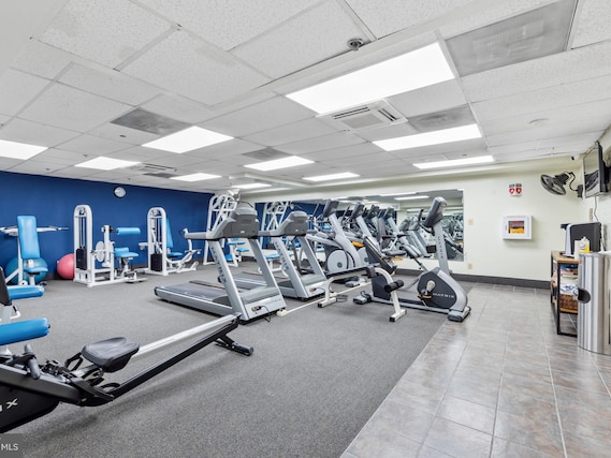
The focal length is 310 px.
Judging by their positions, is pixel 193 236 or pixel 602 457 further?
pixel 193 236

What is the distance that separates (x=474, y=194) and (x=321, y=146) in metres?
3.82

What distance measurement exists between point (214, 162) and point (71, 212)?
4.29m

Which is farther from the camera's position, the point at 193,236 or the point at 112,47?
the point at 193,236

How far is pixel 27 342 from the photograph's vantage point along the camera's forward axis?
294 cm

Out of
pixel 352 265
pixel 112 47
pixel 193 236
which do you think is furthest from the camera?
pixel 352 265

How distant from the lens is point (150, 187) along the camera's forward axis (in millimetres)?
8678

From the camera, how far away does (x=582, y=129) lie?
3.81m

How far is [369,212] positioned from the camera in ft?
26.1

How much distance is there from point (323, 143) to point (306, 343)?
275 centimetres

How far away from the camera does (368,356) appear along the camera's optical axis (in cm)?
282

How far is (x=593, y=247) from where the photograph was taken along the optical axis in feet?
12.5

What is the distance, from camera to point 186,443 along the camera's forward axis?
5.43ft

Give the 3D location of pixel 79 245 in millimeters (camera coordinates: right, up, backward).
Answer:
(-5310, -380, -6944)

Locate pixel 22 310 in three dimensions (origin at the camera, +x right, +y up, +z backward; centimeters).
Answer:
(-401, -115, -414)

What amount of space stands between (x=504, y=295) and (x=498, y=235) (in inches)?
58.0

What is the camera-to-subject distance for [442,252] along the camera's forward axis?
4.40 meters

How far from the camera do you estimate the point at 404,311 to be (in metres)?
4.05

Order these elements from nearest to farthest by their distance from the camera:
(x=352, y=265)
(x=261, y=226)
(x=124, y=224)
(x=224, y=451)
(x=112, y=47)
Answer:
(x=224, y=451) < (x=112, y=47) < (x=352, y=265) < (x=124, y=224) < (x=261, y=226)

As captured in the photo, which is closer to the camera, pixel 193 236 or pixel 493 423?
pixel 493 423

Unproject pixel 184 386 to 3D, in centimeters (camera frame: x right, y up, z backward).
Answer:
(-91, -119, -225)

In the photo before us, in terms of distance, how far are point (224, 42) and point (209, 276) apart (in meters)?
6.05

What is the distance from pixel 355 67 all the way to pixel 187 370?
109 inches
